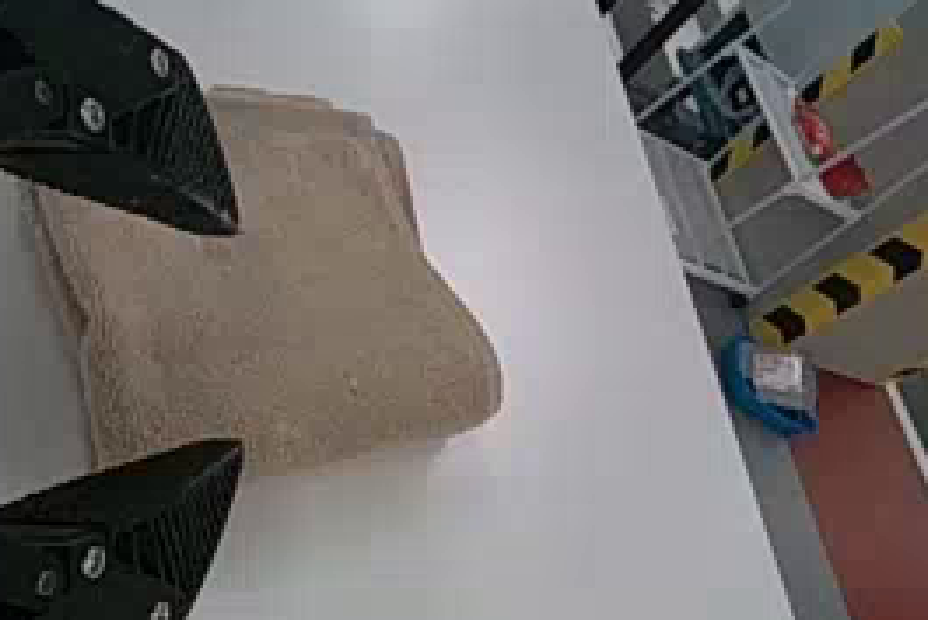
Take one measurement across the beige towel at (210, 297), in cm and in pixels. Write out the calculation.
Actual size ≈ 16.9 cm
Edges: (73, 335), (417, 240)
Size in the image = √((417 − 73)² + (335 − 240)²) = 357 px
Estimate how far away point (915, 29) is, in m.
2.203
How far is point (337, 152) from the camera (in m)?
0.406
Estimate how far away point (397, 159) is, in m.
0.433
